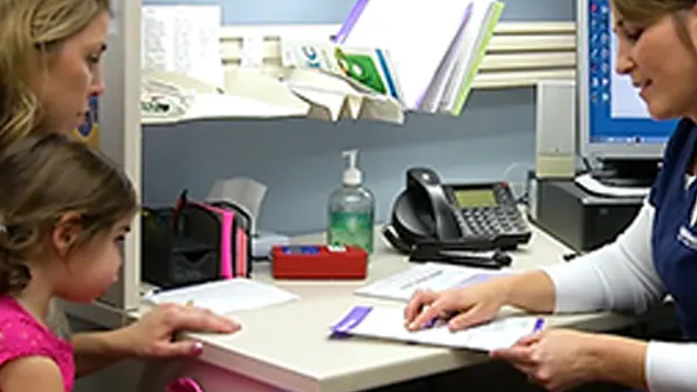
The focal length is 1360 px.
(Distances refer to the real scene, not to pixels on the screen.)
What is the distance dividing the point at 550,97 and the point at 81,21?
3.79ft

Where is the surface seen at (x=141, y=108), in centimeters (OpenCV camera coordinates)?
(-29, -12, 191)

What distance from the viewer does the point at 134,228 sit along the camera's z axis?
75.4 inches

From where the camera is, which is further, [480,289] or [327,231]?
[327,231]

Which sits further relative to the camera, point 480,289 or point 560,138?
point 560,138

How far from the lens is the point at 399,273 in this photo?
2.17m

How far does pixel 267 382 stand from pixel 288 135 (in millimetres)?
883

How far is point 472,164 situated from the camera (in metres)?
2.81

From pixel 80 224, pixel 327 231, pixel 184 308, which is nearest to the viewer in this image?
pixel 80 224

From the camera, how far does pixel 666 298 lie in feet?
6.62

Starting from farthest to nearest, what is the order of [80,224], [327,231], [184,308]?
[327,231]
[184,308]
[80,224]

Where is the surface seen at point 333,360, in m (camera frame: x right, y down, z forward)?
(-0.02, 0.20, 1.69)

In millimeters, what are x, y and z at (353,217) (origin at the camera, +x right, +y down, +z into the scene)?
(8, 36, 2272)

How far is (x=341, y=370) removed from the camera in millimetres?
1646

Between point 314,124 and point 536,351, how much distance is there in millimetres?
919

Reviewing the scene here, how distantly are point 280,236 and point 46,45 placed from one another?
877 millimetres

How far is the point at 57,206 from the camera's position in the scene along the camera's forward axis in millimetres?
1500

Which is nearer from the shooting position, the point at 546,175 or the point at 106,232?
the point at 106,232

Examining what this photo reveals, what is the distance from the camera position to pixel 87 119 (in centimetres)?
195

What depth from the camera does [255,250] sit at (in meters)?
2.28

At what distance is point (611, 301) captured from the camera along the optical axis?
1.99 m

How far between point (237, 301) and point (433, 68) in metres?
0.57

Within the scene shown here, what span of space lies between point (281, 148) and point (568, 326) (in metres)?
0.77
